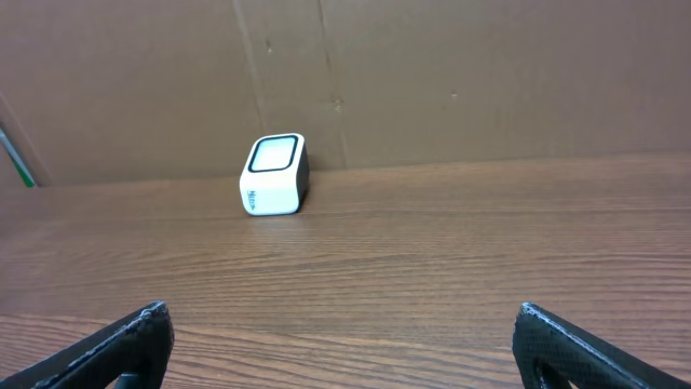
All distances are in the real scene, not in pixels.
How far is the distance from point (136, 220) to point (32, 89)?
0.46 m

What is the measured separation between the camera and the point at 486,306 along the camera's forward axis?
0.32m

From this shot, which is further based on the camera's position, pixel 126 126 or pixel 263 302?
pixel 126 126

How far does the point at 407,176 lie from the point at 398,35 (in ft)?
0.73

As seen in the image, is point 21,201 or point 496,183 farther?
point 21,201

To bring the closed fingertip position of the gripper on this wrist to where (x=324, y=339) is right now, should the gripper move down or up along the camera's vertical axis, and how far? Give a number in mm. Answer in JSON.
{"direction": "down", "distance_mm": 96}

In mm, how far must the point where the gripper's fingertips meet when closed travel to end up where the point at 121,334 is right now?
52

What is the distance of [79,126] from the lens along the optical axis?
2.542 feet

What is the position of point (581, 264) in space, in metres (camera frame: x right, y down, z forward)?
(0.237, 0.070, 0.344)

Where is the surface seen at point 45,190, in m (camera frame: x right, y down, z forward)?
(-0.698, -0.006, 0.816)

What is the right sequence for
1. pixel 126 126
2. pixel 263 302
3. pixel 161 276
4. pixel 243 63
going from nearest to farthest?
pixel 263 302 → pixel 161 276 → pixel 243 63 → pixel 126 126

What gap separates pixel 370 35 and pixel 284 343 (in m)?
0.46

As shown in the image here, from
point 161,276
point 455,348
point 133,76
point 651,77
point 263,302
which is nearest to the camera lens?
point 455,348

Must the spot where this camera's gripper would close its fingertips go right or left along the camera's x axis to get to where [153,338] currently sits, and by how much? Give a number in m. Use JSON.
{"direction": "left", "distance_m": 0.046}

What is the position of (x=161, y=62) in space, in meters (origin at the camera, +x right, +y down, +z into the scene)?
(-0.339, -0.245, 0.651)

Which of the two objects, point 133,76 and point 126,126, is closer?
point 133,76

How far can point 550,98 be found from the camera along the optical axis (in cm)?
52.6

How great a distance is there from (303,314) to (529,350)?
279mm

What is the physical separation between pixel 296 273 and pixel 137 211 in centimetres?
39.7

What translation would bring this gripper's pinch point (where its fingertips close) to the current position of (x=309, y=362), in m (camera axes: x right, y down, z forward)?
(-0.028, 0.107, 0.198)

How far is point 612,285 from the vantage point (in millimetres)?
315

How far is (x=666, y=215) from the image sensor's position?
0.39 metres

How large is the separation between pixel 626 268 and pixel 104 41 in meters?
0.87

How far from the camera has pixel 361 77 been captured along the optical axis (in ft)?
1.90

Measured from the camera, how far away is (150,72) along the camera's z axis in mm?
667

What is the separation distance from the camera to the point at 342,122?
0.62 m

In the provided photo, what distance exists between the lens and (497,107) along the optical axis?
21.63 inches
